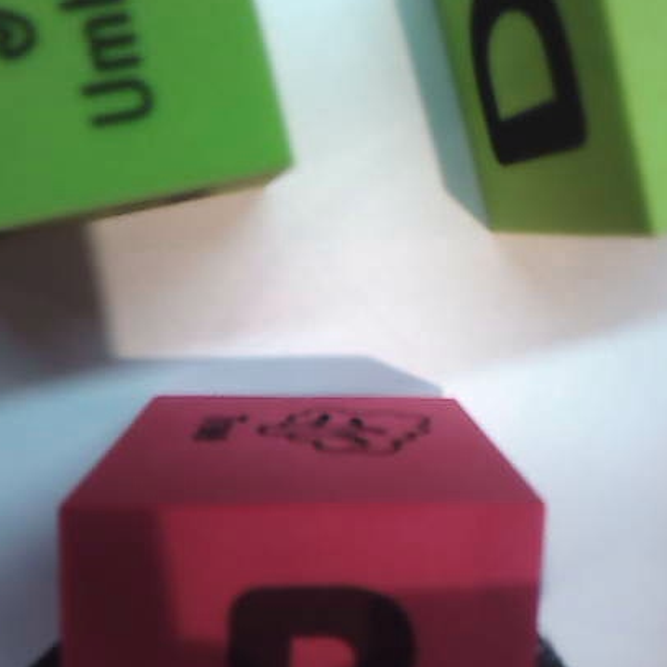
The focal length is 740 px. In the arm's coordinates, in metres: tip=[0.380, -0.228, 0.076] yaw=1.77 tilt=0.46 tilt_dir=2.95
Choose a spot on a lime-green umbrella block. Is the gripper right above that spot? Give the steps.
Lime-green umbrella block: at (36, 78)
Where the gripper would land: (309, 632)
Gap right in the image ≈ -0.027 m
Gap up in the image ≈ 0.063 m
Image right, in the arm's axes = (cos(yaw), sin(yaw)) = (cos(1.77), sin(1.77)) = (-0.198, 0.980)
Image up, in the arm's axes = (-sin(yaw), cos(yaw)) = (-0.980, -0.198)
Move = gap right · image right + gap up · image up = -0.027 · (-0.198, 0.980) + 0.063 · (-0.980, -0.198) = (-0.056, -0.039) m
New position = tip + move = (0.380, -0.228) + (-0.056, -0.039) = (0.324, -0.267) m
Distance to move = √((-0.056)² + (-0.039)²) = 0.068 m
Lined up (within 0.02 m)? 0.068 ≥ 0.02, so no
